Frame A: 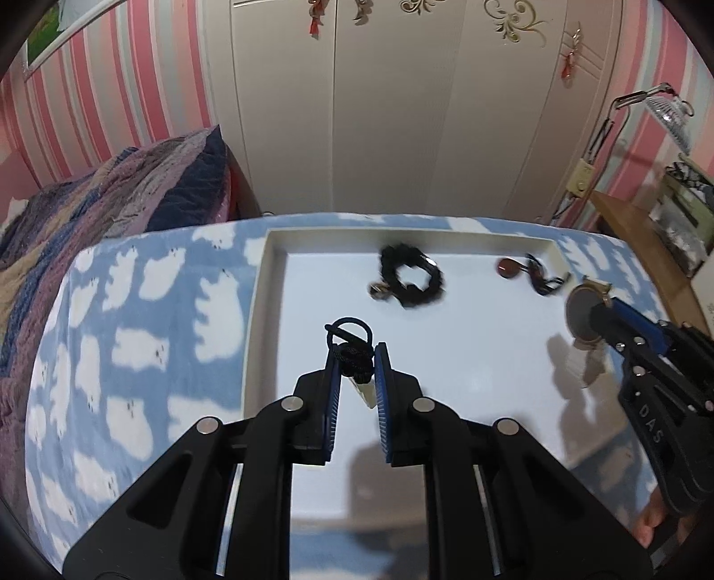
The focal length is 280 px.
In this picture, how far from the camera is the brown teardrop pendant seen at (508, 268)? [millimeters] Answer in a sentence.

Along the camera's viewing axis, the brown teardrop pendant seen at (508, 268) is 267 millimetres out.

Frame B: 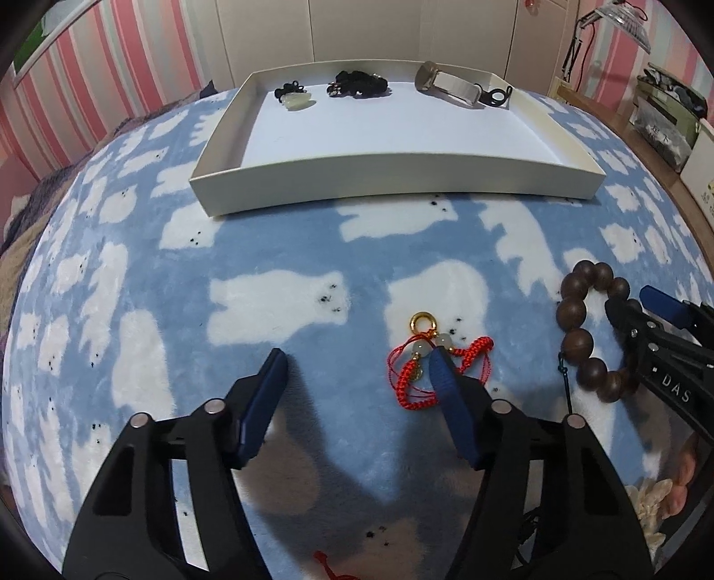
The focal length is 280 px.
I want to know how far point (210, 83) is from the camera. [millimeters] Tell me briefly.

Point (210, 83) sits 807 millimetres from the camera.

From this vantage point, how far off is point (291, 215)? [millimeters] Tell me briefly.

Measured from the camera, point (291, 215) is 165 millimetres away.

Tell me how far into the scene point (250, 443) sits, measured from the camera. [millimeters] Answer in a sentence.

Relative to the camera, point (250, 443) sits at a depth of 67 millimetres.

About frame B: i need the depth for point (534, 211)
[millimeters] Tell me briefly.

The camera's distance to point (534, 211) comes out to 170 millimetres.

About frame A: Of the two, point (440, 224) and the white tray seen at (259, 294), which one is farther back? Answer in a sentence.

Between point (440, 224) and the white tray seen at (259, 294), the object deeper in the scene is point (440, 224).

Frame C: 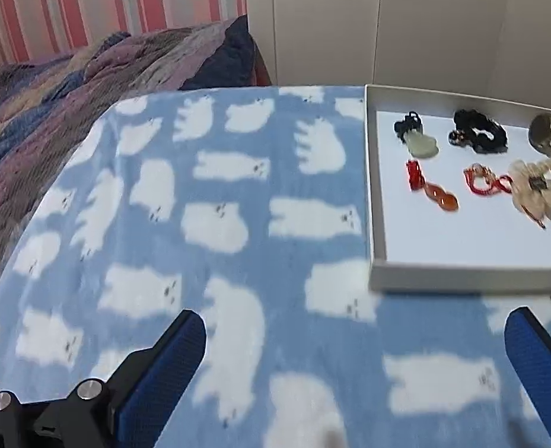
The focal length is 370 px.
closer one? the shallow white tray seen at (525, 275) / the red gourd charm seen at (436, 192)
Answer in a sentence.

In the depth comparison of the shallow white tray seen at (525, 275) and the red gourd charm seen at (436, 192), the closer one is the shallow white tray.

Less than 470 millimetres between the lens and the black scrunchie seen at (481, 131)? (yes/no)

yes

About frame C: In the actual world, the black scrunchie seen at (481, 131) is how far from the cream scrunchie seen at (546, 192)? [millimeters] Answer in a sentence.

The Euclidean distance from the black scrunchie seen at (481, 131) to the cream scrunchie seen at (546, 192) measures 123 millimetres.

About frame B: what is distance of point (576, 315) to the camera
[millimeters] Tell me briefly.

Measured from the camera, point (576, 315) is 113 millimetres away.

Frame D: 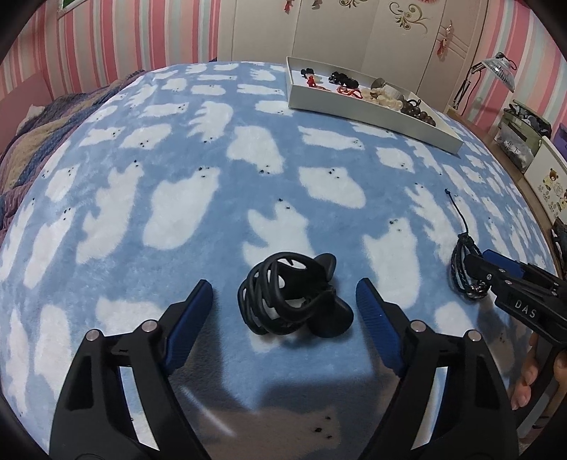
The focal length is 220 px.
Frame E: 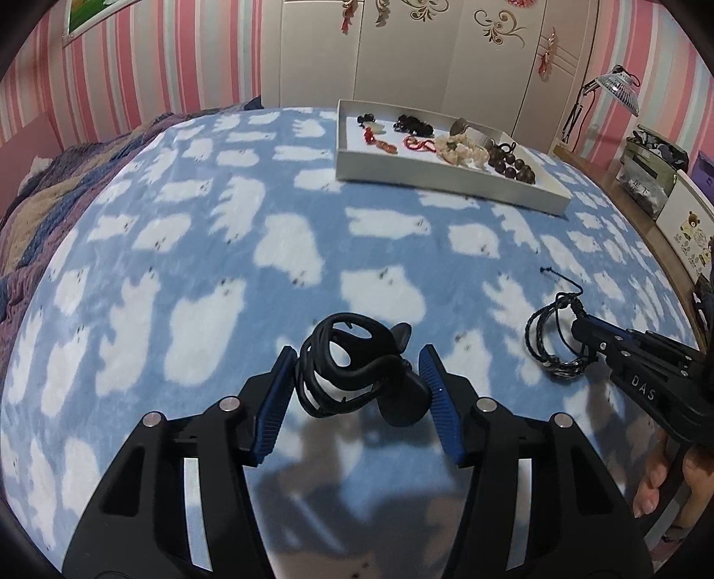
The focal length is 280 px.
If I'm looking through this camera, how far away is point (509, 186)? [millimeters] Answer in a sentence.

From the viewpoint of this photo, point (509, 186) is 278 millimetres away.

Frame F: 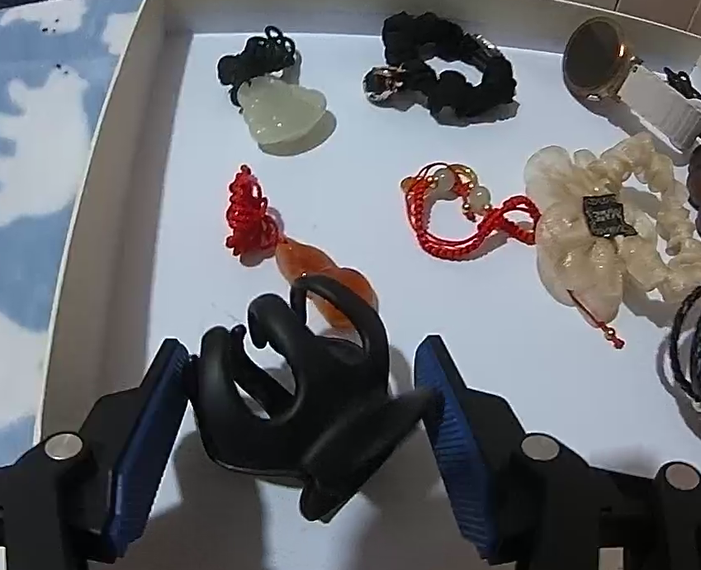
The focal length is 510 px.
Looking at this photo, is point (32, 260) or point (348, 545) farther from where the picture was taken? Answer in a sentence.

In terms of distance to the camera, between point (32, 260) and point (348, 545) the larger belongs to point (32, 260).

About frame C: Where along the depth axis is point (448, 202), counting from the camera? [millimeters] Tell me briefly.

Point (448, 202) lies at roughly 286 millimetres from the camera.

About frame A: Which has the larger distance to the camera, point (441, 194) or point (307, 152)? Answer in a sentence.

Of point (441, 194) and point (307, 152), the one sitting further away is point (441, 194).

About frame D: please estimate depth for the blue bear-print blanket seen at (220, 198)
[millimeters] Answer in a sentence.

Relative to the camera, the blue bear-print blanket seen at (220, 198) sits at a depth of 155 millimetres.

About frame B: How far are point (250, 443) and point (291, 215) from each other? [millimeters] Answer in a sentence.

Measured point to point, point (250, 443) and point (291, 215) are 133 millimetres apart.

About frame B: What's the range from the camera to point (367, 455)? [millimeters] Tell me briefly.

The camera is separated from point (367, 455) by 99 millimetres.

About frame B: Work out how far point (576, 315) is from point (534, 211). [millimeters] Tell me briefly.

Point (576, 315) and point (534, 211) sit about 92 millimetres from each other.

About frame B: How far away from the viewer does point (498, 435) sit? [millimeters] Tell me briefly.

In camera coordinates, point (498, 435) has a depth of 63 millimetres.

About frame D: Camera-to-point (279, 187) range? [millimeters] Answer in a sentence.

Relative to the camera, point (279, 187) sits at a depth of 171 millimetres.

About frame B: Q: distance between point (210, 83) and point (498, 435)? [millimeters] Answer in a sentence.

In the real scene, point (210, 83) and point (498, 435) are separated by 1338 millimetres, point to point.

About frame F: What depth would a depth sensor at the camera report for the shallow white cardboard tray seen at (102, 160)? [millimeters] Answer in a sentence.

The depth at the shallow white cardboard tray seen at (102, 160) is 134 millimetres.

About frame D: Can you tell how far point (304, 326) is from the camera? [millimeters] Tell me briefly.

Looking through the camera, point (304, 326) is about 112 millimetres away.

